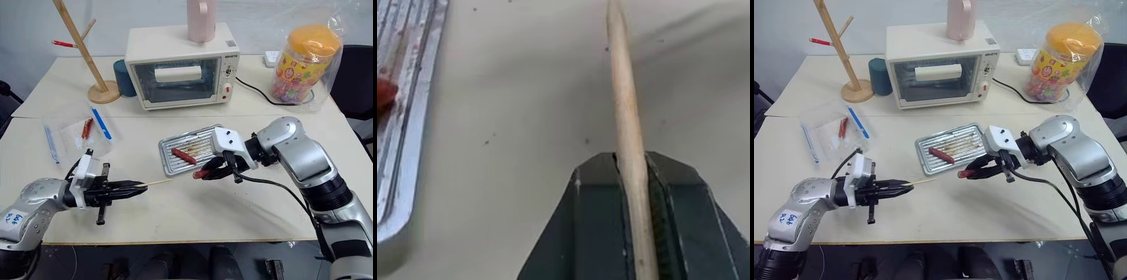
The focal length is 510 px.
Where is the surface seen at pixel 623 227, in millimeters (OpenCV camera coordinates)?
(8, 12, 70)

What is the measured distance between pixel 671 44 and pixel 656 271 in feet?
0.965

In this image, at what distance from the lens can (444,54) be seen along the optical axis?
287 millimetres

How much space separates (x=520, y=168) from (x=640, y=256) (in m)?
0.159

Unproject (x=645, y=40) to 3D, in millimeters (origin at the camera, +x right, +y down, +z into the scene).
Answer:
(55, -68, 344)

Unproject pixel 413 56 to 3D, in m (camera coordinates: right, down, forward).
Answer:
(-0.081, -0.044, 0.276)

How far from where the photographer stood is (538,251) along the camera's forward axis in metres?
0.070

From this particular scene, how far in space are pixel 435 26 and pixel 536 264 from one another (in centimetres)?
25.6

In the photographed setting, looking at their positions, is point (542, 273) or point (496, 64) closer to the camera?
point (542, 273)

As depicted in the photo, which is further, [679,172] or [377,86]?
[377,86]

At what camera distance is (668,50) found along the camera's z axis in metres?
0.340

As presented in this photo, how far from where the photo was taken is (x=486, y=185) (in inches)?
8.62

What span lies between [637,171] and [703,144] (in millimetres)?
194

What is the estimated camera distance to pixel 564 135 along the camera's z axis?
25.4 centimetres

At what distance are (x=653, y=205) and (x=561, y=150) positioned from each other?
0.166m

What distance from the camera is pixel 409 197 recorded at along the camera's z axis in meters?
0.196

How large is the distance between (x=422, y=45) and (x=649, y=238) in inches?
9.31

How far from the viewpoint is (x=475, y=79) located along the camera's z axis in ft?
0.903

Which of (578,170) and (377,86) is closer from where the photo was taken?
(578,170)

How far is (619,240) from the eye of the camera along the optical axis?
67 millimetres

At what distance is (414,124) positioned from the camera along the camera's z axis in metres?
0.233
